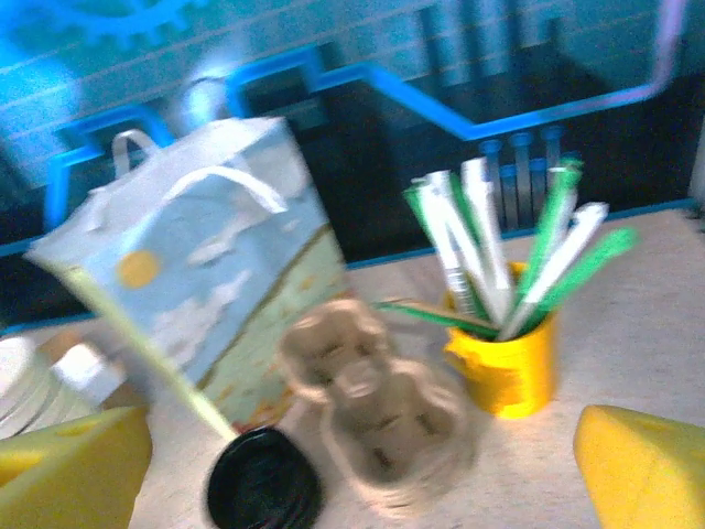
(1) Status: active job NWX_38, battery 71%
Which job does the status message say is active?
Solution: The active job is NWX_38.
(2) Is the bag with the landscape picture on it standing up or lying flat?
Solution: The bag is standing upright.
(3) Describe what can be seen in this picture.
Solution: A bag with a landscape design, a brown pulp cup carrier, a yellow container holding green and white sticks, and a round black item sit on a pale surface in front of a blue and black patterned backdrop.
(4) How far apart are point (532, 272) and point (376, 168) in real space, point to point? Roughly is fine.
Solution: 27 centimeters.
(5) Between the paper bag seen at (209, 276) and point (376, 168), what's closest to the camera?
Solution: The paper bag seen at (209, 276).
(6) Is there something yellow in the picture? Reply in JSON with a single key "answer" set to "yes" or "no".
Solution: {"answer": "yes"}
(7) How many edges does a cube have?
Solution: A cube has 12 edges.
